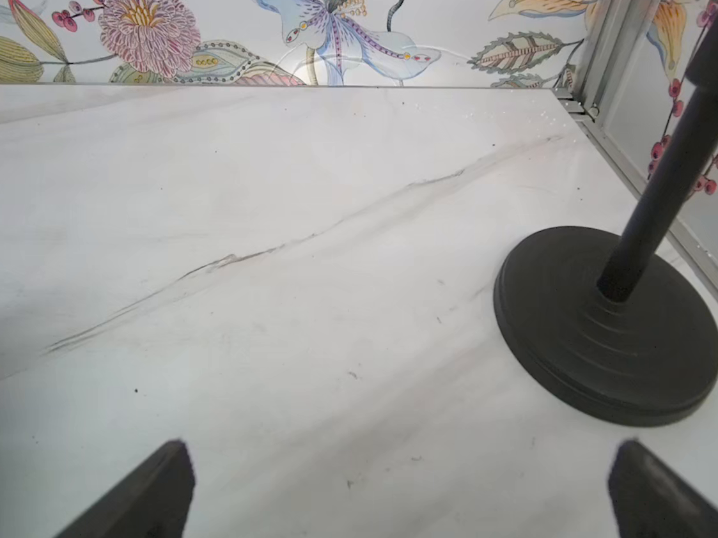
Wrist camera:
The spot at pixel (111,123) vs the spot at pixel (303,307): how much deeper into the scene is the first?

12.2 cm

What is the depth value of the spot at pixel (581,187)?

30.8 cm

From this vantage point, how far off is the spot at pixel (73,138)?

34.5 cm

How far is the spot at pixel (206,258) from where the picture was taken?

26.3 cm

